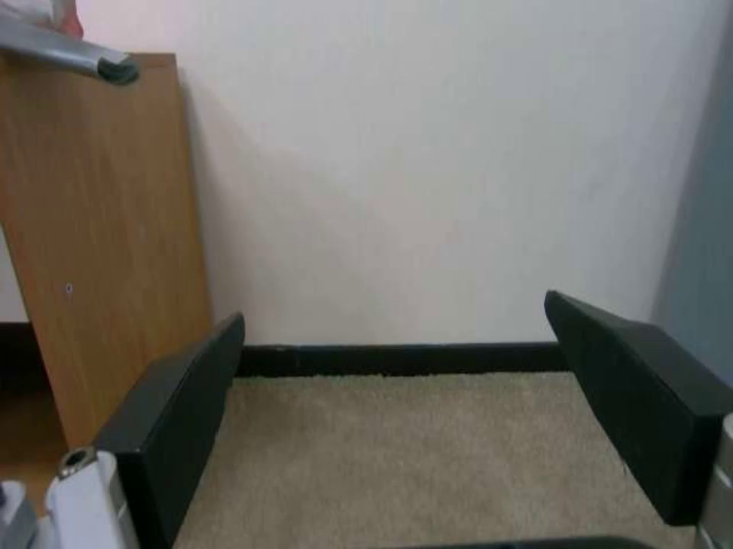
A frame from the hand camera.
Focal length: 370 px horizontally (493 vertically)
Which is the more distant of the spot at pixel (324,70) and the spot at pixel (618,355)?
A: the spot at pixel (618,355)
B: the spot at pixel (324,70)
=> B
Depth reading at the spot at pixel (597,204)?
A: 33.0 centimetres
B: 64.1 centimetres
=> B
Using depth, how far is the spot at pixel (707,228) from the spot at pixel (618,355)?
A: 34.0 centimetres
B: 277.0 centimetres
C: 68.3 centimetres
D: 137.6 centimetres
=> C
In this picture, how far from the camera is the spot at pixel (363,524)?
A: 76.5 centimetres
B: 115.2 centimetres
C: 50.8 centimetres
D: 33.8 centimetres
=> C
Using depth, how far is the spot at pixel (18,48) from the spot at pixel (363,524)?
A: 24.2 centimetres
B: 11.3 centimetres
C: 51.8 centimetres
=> C
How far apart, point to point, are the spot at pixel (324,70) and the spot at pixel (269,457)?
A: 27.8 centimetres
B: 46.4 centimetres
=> B
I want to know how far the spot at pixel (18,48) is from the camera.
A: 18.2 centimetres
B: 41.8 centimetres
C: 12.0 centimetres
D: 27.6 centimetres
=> D
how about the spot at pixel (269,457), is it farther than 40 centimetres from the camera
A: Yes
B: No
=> A
